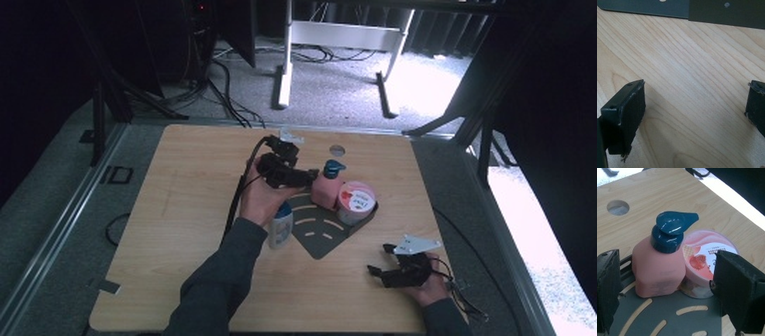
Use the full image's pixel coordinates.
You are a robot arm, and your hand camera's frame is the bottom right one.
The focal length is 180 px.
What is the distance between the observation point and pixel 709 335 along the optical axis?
28.0 cm

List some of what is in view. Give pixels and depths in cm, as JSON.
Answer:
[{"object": "dark grey fan-shaped rack", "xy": [662, 328], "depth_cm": 26.6}, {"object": "pump bottle", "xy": [660, 267], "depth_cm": 21.8}, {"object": "pink-lidded tub", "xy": [709, 255], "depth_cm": 27.7}]

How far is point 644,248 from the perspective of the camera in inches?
8.73

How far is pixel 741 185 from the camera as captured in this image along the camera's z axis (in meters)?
1.33

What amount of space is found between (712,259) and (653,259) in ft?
0.33

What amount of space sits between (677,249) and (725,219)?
0.27m

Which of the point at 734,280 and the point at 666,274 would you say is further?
the point at 666,274

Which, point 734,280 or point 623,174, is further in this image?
point 623,174

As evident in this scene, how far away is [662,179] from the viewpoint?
480mm

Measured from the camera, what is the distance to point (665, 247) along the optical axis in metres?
0.20

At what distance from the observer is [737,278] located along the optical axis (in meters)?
0.09

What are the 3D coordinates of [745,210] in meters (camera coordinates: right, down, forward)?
(0.417, -0.273, 1.272)

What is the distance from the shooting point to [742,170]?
1.28 meters

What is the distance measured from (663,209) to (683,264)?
0.21 m

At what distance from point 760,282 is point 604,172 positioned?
1.60 metres

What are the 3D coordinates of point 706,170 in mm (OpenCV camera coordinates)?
(197, -665, 1539)

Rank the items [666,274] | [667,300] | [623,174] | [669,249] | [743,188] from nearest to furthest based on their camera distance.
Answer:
[669,249] → [666,274] → [667,300] → [743,188] → [623,174]

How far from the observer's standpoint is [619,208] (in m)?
0.39
